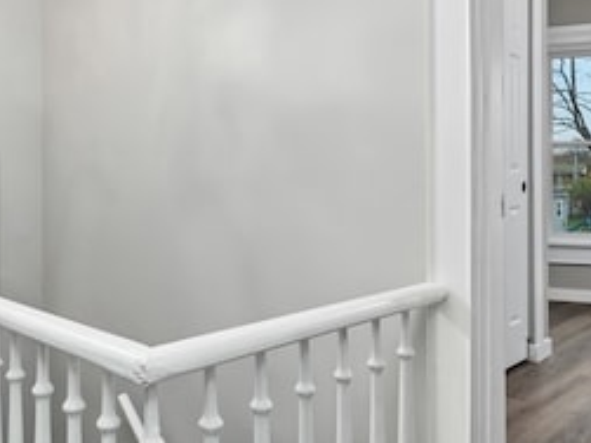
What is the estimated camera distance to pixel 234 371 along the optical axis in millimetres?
2217

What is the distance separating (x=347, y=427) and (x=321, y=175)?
0.76 m

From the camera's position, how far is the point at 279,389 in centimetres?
209

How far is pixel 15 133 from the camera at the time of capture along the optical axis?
2.95 metres

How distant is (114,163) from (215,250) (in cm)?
72

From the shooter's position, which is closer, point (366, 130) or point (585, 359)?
point (366, 130)

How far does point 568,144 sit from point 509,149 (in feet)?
7.60

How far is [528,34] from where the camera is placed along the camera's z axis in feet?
11.3

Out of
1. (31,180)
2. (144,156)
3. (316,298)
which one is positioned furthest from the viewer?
(31,180)

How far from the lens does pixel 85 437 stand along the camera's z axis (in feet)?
9.19

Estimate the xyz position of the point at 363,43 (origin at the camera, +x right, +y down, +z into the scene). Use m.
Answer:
(0.18, -0.50, 1.78)

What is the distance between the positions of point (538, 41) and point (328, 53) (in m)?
2.09

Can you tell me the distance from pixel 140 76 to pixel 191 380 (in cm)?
121

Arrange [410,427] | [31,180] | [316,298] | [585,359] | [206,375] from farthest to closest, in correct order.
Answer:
[585,359]
[31,180]
[316,298]
[410,427]
[206,375]

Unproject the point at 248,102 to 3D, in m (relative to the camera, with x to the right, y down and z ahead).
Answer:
(-0.17, -0.40, 2.11)

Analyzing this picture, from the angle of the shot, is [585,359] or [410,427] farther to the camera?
[585,359]

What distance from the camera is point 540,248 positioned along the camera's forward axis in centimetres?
361

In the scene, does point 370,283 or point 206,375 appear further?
point 370,283

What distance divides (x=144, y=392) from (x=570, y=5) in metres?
5.08

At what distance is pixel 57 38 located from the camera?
9.53 ft

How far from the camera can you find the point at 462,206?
5.23ft

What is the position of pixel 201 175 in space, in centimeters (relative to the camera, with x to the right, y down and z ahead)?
(-36, -17, 231)

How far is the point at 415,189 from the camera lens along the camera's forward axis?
169 centimetres
